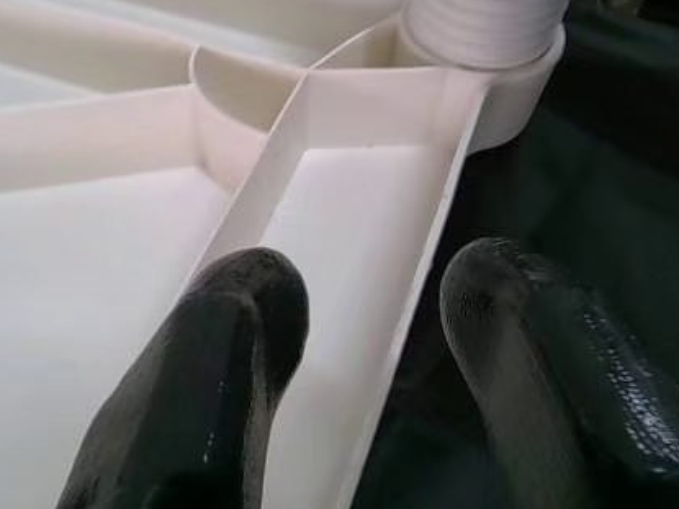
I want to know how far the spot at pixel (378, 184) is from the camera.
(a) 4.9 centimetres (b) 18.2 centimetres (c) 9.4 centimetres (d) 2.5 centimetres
(b) 18.2 centimetres
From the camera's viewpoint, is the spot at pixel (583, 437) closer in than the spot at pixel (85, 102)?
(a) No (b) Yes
(b) Yes
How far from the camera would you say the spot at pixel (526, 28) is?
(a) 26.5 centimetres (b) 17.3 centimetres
(b) 17.3 centimetres
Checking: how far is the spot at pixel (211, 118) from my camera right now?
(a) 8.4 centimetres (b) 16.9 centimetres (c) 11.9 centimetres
(b) 16.9 centimetres
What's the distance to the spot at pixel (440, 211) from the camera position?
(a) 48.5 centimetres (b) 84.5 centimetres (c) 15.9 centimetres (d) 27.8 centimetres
(c) 15.9 centimetres
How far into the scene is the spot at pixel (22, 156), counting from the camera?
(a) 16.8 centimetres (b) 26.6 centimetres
(a) 16.8 centimetres
